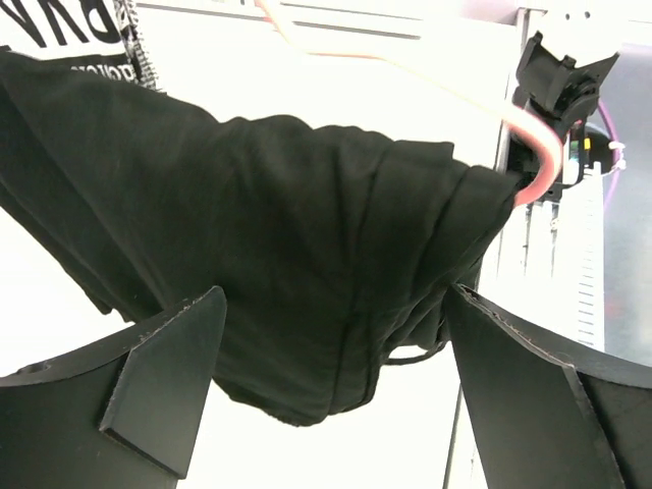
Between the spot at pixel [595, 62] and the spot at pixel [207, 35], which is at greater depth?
spot at pixel [207, 35]
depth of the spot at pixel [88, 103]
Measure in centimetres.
14.3
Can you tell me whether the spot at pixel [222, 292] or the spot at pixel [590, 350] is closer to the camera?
spot at pixel [590, 350]
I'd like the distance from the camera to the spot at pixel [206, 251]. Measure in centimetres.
14.6
